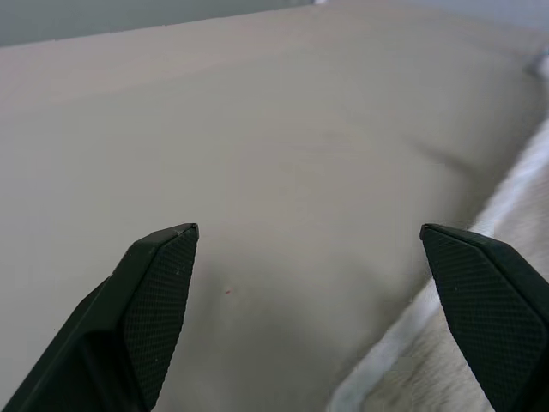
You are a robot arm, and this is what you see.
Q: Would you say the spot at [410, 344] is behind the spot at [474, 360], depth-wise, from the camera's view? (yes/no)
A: Yes
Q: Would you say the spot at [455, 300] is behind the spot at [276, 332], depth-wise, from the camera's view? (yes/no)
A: No
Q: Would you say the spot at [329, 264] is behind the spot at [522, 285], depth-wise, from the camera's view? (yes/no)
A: Yes
